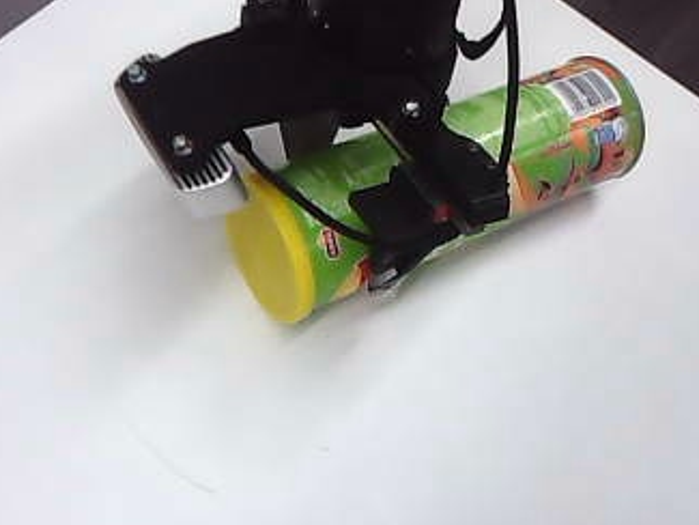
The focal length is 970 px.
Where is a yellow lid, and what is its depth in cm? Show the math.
Position in the image: (265, 233)
Opposite edges: (247, 189), (298, 322)
Span in the image = sqrt((298 - 247)^2 + (322 - 189)^2) = 142 px
Actual span: about 6.0 cm
Depth = focal length * actual span / span in the image = 970 * 6.0 / 142 = 41.0 cm
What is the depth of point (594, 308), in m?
0.49
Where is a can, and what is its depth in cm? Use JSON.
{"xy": [581, 125], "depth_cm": 47.3}
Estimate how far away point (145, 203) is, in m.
0.47
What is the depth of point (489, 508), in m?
0.43
